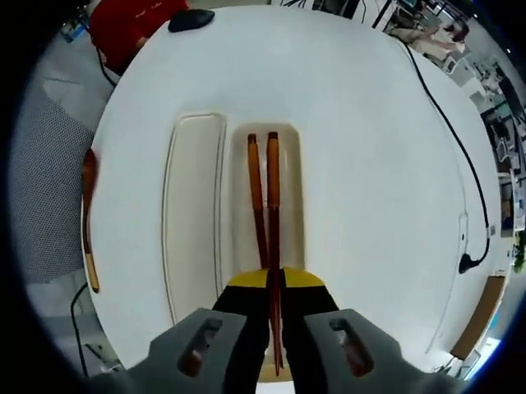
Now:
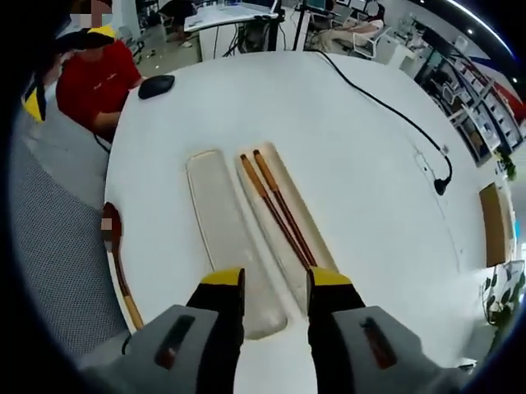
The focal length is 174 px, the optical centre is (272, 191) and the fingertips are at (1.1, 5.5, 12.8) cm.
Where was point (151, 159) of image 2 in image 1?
[146, 106]
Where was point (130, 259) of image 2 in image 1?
[97, 217]
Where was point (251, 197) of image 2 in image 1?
[238, 200]
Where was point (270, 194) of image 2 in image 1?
[265, 208]
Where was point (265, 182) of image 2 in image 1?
[266, 187]
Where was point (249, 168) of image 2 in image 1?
[253, 158]
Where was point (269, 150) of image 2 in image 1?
[290, 139]
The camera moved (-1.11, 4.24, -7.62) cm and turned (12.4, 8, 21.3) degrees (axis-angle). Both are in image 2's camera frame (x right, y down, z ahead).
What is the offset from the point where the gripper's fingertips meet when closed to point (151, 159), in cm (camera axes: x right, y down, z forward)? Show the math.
In image 1: (146, 106)
Lens distortion: too large to triangulate
Depth ≈ 21.7 cm
Right of the camera ≈ -18.5 cm
Down from the camera ≈ -4.9 cm
From the fingertips = (right, down, depth) - fingertips = (-18.5, -4.9, 21.7) - (1.1, 5.5, 12.8) = (-19.6, -10.4, 8.9) cm
Would the fingertips close on that exact spot? no
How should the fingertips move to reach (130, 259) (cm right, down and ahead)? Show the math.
In image 1: (97, 217)
Lens distortion: too large to triangulate
Depth ≈ 15.6 cm
Right of the camera ≈ -18.5 cm
Down from the camera ≈ 8.9 cm
From the fingertips = (right, down, depth) - fingertips = (-18.5, 8.9, 15.6) - (1.1, 5.5, 12.8) = (-19.6, 3.4, 2.8) cm
Would the fingertips close on that exact spot? no
